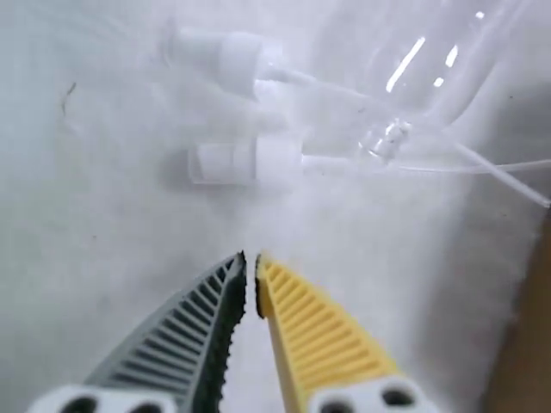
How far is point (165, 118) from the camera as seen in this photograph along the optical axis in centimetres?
15.4

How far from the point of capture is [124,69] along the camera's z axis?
0.153 metres

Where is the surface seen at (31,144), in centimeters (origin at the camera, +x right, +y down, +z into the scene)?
(-9.2, -2.2, 15.3)

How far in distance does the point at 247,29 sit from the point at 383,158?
7.4 centimetres

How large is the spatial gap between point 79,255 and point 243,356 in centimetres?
7.5

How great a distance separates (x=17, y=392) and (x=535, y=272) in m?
0.206

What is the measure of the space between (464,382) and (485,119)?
0.104 metres

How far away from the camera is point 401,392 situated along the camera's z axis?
2.96 inches

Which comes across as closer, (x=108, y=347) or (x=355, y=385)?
(x=355, y=385)

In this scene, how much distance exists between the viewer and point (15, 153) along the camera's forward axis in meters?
0.153

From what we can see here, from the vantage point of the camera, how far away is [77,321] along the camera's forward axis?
153 mm

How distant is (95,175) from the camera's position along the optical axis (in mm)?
154

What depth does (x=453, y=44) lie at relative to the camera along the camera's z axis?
6.06 inches

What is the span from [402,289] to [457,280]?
0.022m

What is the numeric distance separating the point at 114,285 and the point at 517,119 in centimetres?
17.2

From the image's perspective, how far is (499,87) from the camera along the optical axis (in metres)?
0.155

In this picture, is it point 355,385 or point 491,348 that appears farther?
point 491,348

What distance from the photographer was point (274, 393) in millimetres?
155

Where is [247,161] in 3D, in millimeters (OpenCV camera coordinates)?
(-7, -15, 141)

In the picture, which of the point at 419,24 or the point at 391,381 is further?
the point at 419,24

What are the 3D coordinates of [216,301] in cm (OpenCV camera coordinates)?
(-1.4, 2.7, 10.8)
